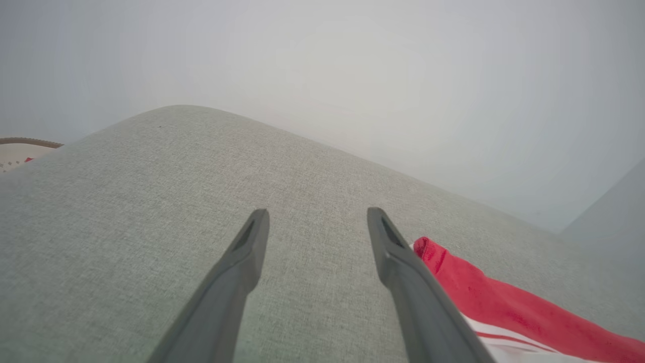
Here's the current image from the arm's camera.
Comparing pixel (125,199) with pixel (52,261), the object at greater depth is pixel (125,199).
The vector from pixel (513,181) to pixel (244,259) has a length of 71 centimetres.
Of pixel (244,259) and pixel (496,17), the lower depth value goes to pixel (244,259).
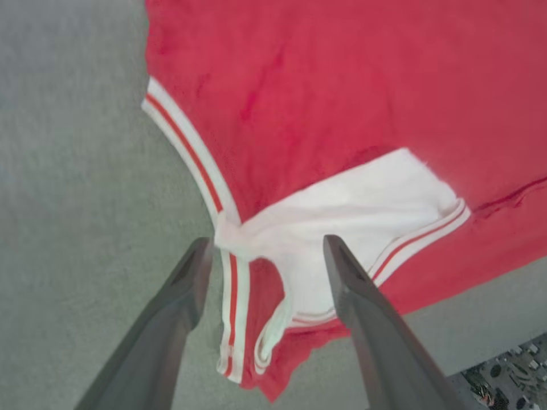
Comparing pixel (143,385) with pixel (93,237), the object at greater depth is pixel (93,237).
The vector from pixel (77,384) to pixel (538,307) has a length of 36 centimetres.
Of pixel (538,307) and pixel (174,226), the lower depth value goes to pixel (174,226).
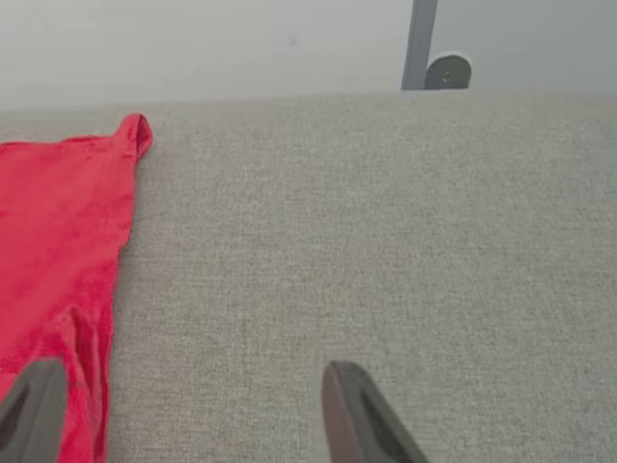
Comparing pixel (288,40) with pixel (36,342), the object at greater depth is pixel (288,40).
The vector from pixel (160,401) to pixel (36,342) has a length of 6 centimetres.
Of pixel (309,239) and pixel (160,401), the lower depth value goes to pixel (160,401).
